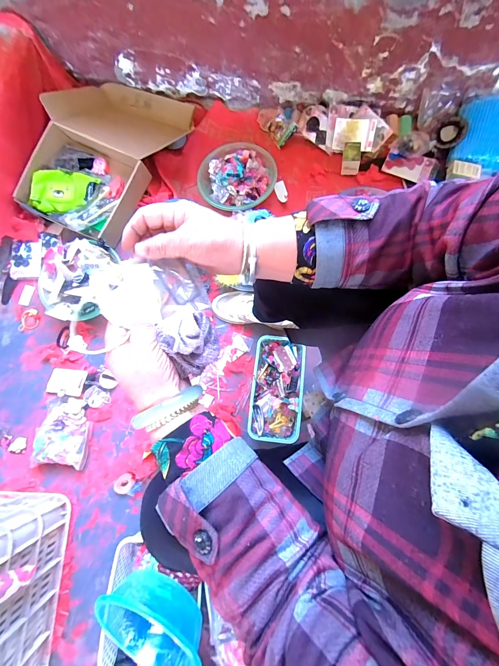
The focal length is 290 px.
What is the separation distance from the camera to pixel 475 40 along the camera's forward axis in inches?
29.29

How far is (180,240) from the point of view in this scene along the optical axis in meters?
0.271

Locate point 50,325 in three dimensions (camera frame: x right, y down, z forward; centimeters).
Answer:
(-59.6, -2.2, 85.9)

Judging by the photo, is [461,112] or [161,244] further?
[461,112]

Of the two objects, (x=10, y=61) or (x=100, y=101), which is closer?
(x=10, y=61)

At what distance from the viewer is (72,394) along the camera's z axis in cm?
77.2

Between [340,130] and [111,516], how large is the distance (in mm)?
1297

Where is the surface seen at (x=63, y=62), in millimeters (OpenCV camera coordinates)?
(-651, -947, 1003)

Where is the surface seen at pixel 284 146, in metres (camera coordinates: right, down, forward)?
(0.118, -0.636, 0.975)

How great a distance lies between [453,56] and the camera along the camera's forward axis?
2.574 feet

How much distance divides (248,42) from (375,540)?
1.198 metres

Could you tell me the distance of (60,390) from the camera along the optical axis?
78.5 centimetres

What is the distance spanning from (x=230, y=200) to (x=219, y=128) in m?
0.313

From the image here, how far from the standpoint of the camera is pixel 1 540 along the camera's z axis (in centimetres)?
54.1

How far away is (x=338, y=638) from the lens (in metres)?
0.175

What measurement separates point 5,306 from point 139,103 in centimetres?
84.6

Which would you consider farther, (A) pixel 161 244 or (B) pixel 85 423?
(B) pixel 85 423

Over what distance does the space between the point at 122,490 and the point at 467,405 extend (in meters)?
0.814

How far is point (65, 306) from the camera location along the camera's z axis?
2.570 feet

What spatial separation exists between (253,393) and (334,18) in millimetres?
1010

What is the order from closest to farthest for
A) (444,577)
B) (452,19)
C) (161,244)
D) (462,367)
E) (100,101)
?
(444,577) < (462,367) < (161,244) < (452,19) < (100,101)

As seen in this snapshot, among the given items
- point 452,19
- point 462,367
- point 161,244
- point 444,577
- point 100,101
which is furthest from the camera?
point 100,101

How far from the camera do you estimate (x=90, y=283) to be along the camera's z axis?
78.2 centimetres
